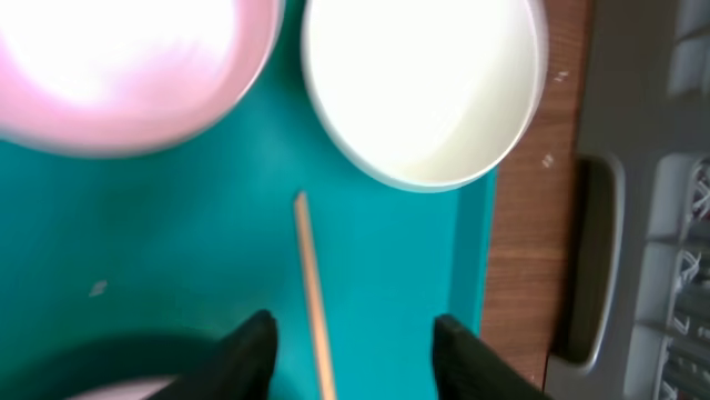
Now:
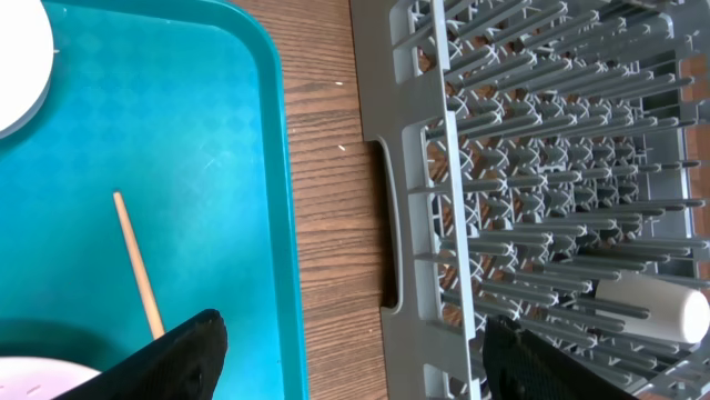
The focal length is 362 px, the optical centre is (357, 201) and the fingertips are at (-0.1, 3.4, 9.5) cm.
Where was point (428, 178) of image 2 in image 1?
[685, 227]
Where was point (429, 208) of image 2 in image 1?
[677, 268]
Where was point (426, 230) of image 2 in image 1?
[664, 292]
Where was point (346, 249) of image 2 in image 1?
[527, 282]
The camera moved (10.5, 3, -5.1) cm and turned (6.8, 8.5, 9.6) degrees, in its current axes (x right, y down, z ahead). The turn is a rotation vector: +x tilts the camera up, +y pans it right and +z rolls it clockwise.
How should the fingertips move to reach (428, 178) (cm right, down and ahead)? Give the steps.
Same point in image 1: (685, 227)
Lens distortion: small
Corrected for the turn = (685, 227) rotated by (-6.8, -8.5, -9.6) degrees = (603, 220)
Parallax in x = 603 - 428 = 175 px
Pixels from centre = 603 - 357 = 246 px
Depth = (focal length * move right - pixels from centre * move ahead) / parallax = (362 * 10.5 - 246 * (-5.1)) / 175 = (3801 - (-1254.6)) / 175 = 5055.6 / 175 = 28.9 cm
Right of the camera = (x - centre x) * depth / focal length = (428 - 357) * 28.9 / 362 = 5.7 cm
Down from the camera = (y - centre y) * depth / focal length = (178 - 201) * 28.9 / 362 = -1.8 cm
From the fingertips = (right, down, depth) - fingertips = (5.7, -1.8, 28.9) - (-0.1, 3.4, 9.5) = (5.8, -5.2, 19.4) cm
If I closed now, would that point be between the fingertips? no
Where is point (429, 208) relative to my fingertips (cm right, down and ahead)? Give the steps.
Same point in image 1: (677, 268)
Lens distortion: small
Corrected for the turn = (677, 268) rotated by (-6.8, -8.5, -9.6) degrees = (606, 258)
Parallax in x = 606 - 429 = 177 px
Pixels from centre = 606 - 357 = 249 px
Depth = (focal length * move right - pixels from centre * move ahead) / parallax = (362 * 10.5 - 249 * (-5.1)) / 177 = (3801 - (-1269.9)) / 177 = 5070.9 / 177 = 28.6 cm
Right of the camera = (x - centre x) * depth / focal length = (429 - 357) * 28.6 / 362 = 5.7 cm
Down from the camera = (y - centre y) * depth / focal length = (208 - 201) * 28.6 / 362 = 0.6 cm
From the fingertips = (right, down, depth) - fingertips = (5.7, 0.6, 28.6) - (-0.1, 3.4, 9.5) = (5.8, -2.8, 19.1) cm
If I closed now, would that point be between the fingertips? no
